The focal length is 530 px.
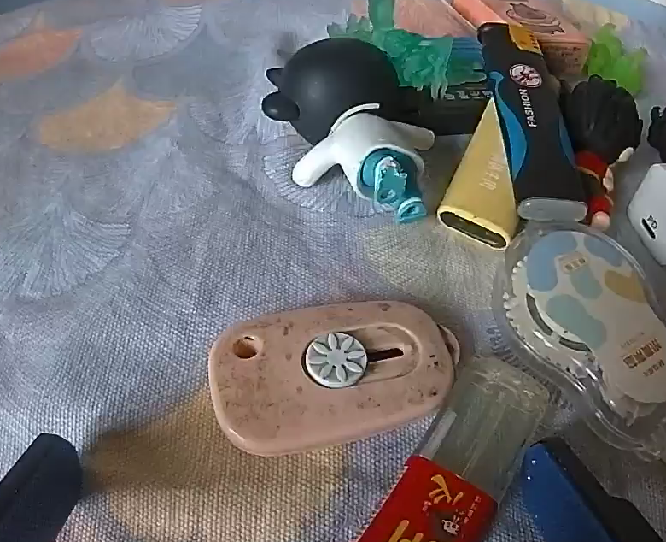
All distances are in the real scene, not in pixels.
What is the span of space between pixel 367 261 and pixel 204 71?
119 mm

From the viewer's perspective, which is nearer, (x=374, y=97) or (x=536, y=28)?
(x=374, y=97)

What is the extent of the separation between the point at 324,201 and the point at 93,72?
135 mm

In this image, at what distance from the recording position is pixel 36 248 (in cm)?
14.6

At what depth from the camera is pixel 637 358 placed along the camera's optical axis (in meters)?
0.116

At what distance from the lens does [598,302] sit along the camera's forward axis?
12.6cm

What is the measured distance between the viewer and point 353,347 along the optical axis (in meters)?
0.120

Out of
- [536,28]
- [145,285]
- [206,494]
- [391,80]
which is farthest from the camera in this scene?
[536,28]

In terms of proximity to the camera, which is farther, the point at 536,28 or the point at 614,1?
the point at 614,1

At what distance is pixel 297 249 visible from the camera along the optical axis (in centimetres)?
15.2

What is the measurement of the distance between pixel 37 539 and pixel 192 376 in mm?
56

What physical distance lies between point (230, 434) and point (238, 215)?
73 mm

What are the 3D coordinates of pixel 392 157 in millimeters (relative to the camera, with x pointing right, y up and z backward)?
(16, 30, -136)

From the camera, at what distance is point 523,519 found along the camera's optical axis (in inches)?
4.17

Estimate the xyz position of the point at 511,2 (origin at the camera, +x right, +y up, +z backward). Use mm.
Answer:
(82, 121, -206)

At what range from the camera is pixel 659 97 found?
23.0 cm

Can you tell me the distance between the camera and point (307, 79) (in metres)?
0.157

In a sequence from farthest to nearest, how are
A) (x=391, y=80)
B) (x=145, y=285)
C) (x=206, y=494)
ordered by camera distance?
(x=391, y=80) → (x=145, y=285) → (x=206, y=494)

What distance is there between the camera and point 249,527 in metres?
0.102

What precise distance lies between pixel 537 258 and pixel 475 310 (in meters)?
0.023

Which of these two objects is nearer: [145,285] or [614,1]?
[145,285]

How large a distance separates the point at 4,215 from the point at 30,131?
0.161 feet

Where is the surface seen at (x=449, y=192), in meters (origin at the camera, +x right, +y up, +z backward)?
(0.036, 0.024, -0.156)
